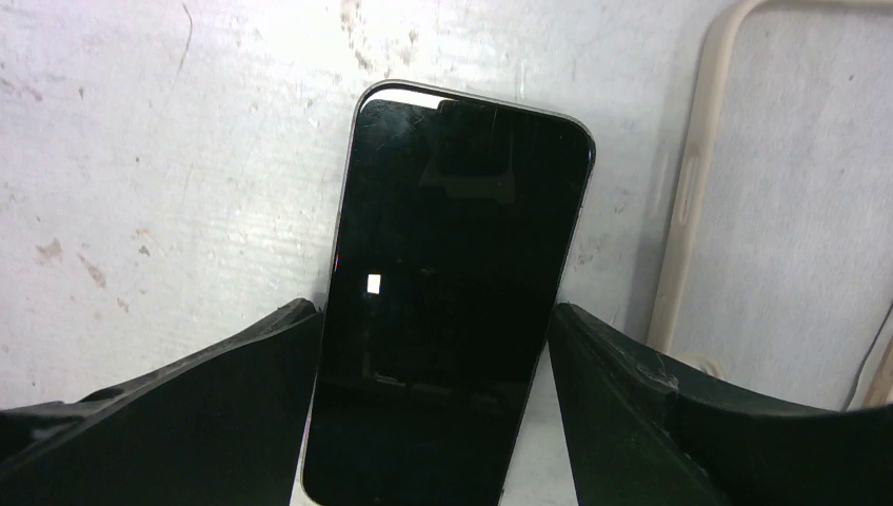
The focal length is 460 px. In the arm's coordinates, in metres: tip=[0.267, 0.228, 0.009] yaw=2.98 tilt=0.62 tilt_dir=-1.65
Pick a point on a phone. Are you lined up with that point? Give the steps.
Phone: at (470, 166)
Going straight down, the gripper lands at: (433, 308)
Error right in the image ≈ 0.011 m
Error up in the image ≈ 0.046 m
Image right, in the arm's axes = (cos(yaw), sin(yaw)) = (cos(2.98), sin(2.98)) = (-0.987, 0.161)
Image up, in the arm's axes = (-sin(yaw), cos(yaw)) = (-0.161, -0.987)
Move = error right * image right + error up * image up = 0.011 * (-0.987, 0.161) + 0.046 * (-0.161, -0.987) = (-0.018, -0.044) m
New position = tip + move = (0.267, 0.228) + (-0.018, -0.044) = (0.249, 0.184) m
Distance to move = sqrt((-0.018)^2 + (-0.044)^2) = 0.048 m
Lined up (within 0.02 m)? 0.048 >= 0.02, so no
